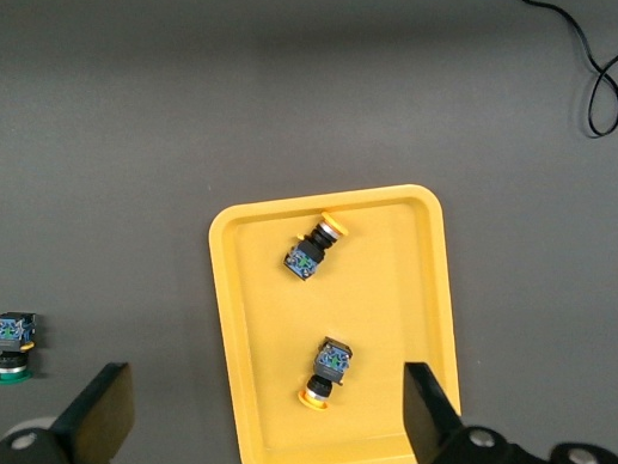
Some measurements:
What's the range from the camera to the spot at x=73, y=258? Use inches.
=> 21.4 inches.
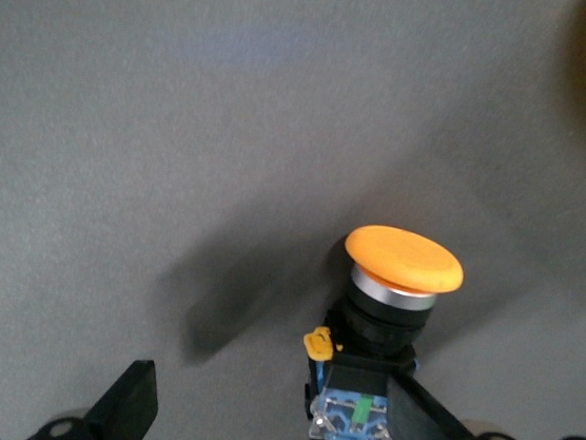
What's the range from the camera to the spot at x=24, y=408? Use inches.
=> 6.4 inches.
